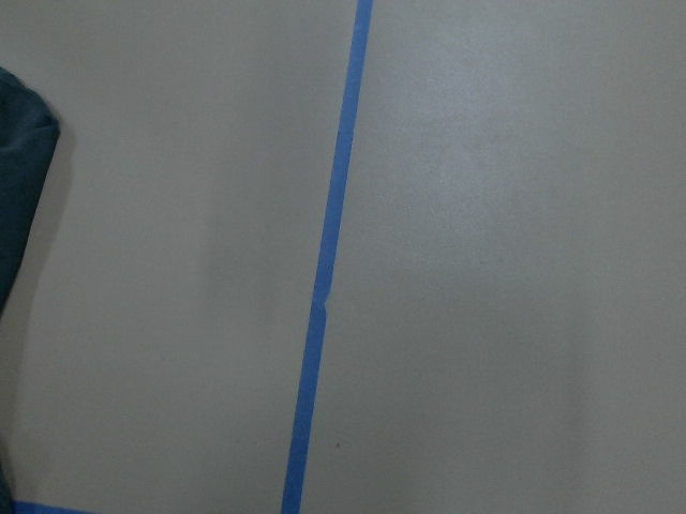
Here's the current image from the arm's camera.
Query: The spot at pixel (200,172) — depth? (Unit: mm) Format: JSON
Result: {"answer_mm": 310}
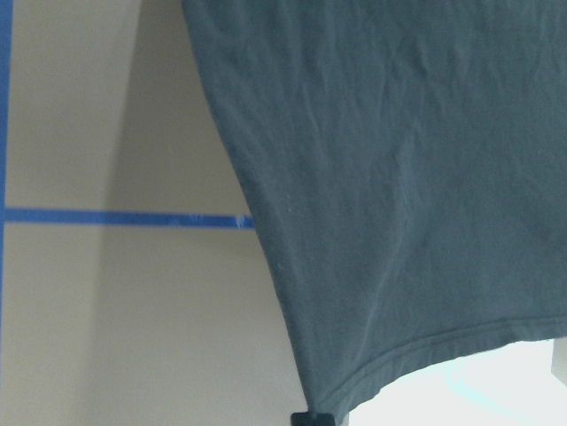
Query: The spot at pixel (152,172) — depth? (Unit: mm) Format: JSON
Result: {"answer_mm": 290}
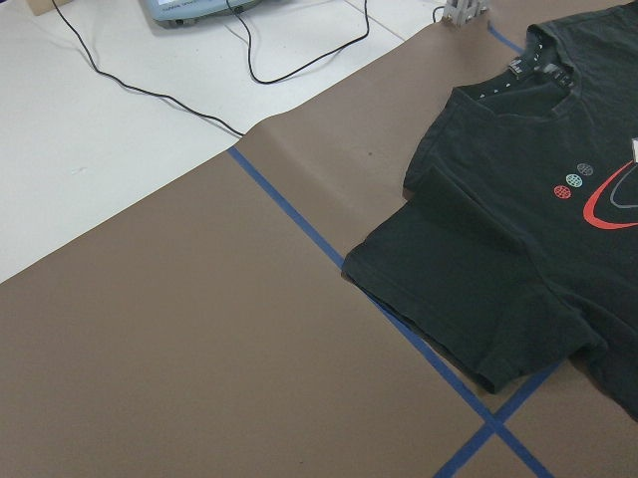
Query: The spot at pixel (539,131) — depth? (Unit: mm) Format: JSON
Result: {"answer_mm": 544}
